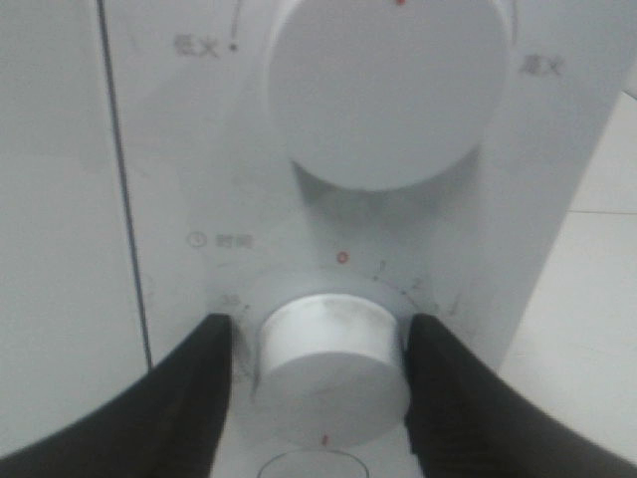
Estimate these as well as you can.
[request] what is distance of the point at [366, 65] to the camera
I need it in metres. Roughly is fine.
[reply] 0.07 m.
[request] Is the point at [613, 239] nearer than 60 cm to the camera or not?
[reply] Yes.
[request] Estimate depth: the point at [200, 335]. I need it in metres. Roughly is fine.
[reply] 0.10 m.
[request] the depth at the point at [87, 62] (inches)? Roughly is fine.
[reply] 3 in.
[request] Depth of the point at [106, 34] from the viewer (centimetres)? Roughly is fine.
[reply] 8 cm.
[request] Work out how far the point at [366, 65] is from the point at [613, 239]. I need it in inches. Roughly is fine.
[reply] 15 in.
